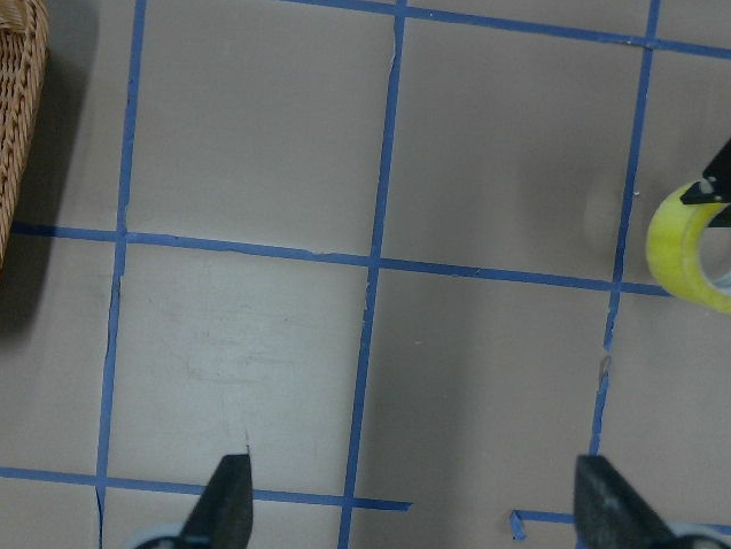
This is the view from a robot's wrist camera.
how far away is pixel column 275, row 97 from the camera in this shot Answer: around 50.4 cm
Quick one: depth of pixel column 352, row 192? Answer: around 51.2 cm
Pixel column 257, row 443 — depth? Answer: around 52.1 cm
Tell me the distance from the viewpoint to pixel column 158, row 78. Answer: around 49.8 cm
what depth is pixel column 515, row 191 at Answer: around 51.8 cm
Need depth of pixel column 401, row 272 from the camera. Answer: around 51.8 cm
Measure the straight-line distance from pixel column 183, row 106 to pixel column 257, row 443. Answer: around 33.1 cm
Straight-line distance, pixel column 352, row 192 to pixel column 401, row 272? Answer: around 9.0 cm
